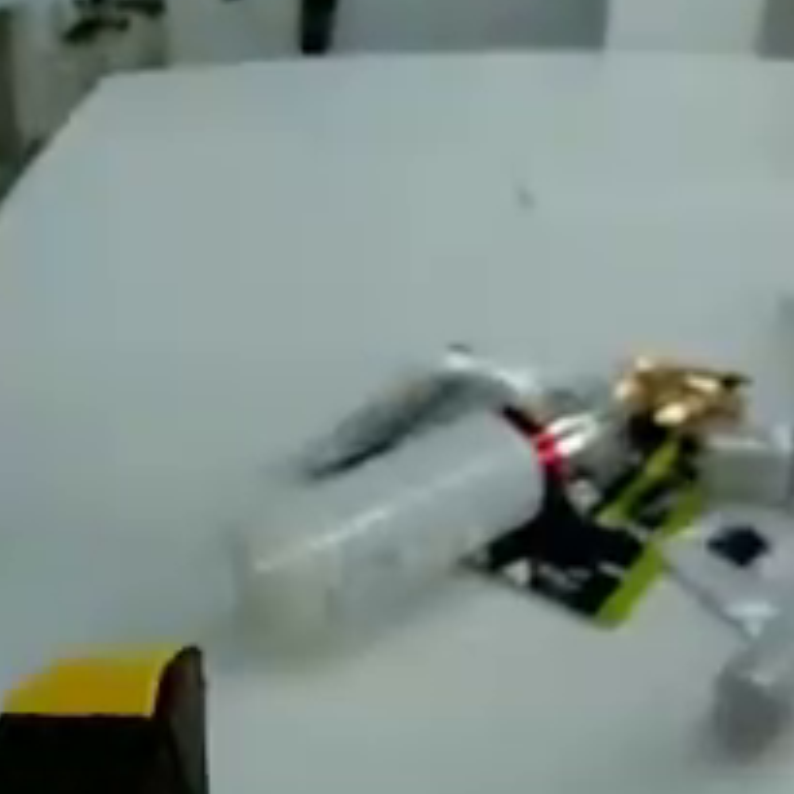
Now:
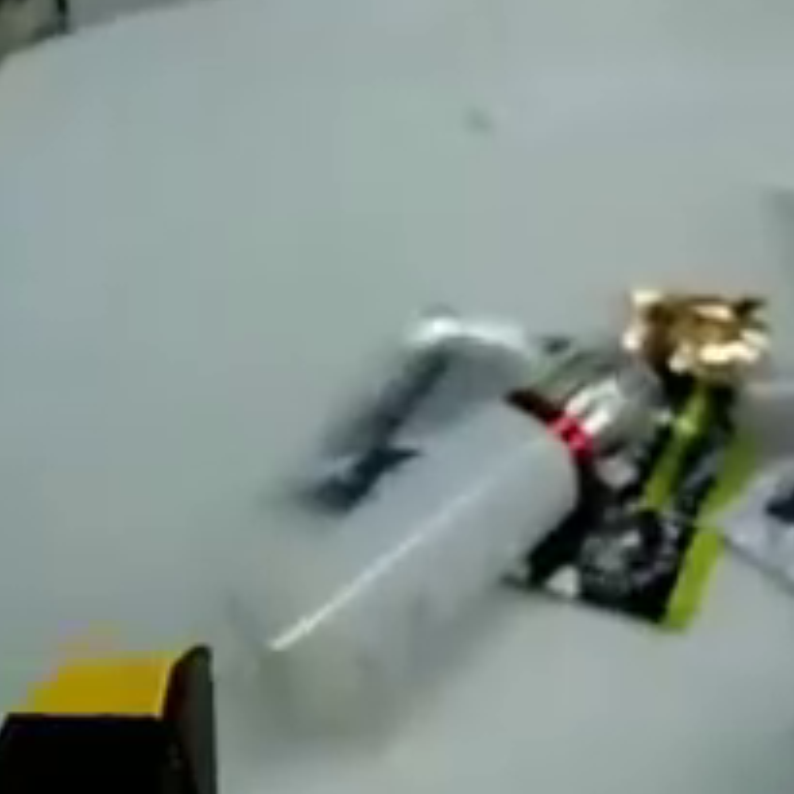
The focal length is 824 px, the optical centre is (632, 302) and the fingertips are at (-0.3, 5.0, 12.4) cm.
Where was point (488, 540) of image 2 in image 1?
[456, 521]
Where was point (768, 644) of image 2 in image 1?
[690, 650]
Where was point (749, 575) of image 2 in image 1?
[682, 594]
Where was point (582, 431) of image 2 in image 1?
[556, 449]
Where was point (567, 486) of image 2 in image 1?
[534, 492]
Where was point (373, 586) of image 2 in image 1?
[350, 539]
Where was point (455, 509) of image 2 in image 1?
[433, 489]
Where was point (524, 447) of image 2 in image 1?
[503, 450]
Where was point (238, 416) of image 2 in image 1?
[264, 403]
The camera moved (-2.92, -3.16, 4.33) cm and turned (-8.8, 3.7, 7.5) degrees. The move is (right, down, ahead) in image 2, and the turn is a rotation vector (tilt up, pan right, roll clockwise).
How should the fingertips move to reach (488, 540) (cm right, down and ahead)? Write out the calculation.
Match in image 1: (456, 521)
Lens distortion: small
With the camera's turn undone = (456, 521) rotated by (8.8, -3.7, -7.5) degrees = (427, 416)
Parallax in y = 416 - 540 = -124 px
Pixels from centre = 416 - 302 = 114 px
Depth = (focal length · move down - pixels from centre · move ahead) / parallax = (824 · (-3.16) - 114 · 4.33) / (-124) = (-2603.84 - 493.62) / (-124) = -3097.46 / (-124) = 25.0 cm
Right of the camera ≈ -4.6 cm
Down from the camera ≈ 7.5 cm
Offset = (right, down, depth) - fingertips = (-4.6, 7.5, 25.0) - (-0.3, 5.0, 12.4) = (-4.3, 2.5, 12.6) cm
Is that point where the fingertips would close? no
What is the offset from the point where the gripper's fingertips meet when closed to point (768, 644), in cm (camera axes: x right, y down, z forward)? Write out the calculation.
Match in image 1: (690, 650)
Lens distortion: noticeable, but triangulation still works here
With the camera's turn undone = (690, 650) rotated by (8.8, -3.7, -7.5) degrees = (670, 502)
Parallax in y = 502 - 644 = -142 px
Pixels from centre = 502 - 302 = 200 px
Depth = (focal length · move down - pixels from centre · move ahead) / parallax = (824 · (-3.16) - 200 · 4.33) / (-142) = (-2603.84 - 866) / (-142) = -3469.84 / (-142) = 24.4 cm
Right of the camera ≈ 4.3 cm
Down from the camera ≈ 10.9 cm
Offset = (right, down, depth) - fingertips = (4.3, 10.9, 24.4) - (-0.3, 5.0, 12.4) = (4.6, 5.9, 12.0) cm
Is that point where the fingertips would close? no
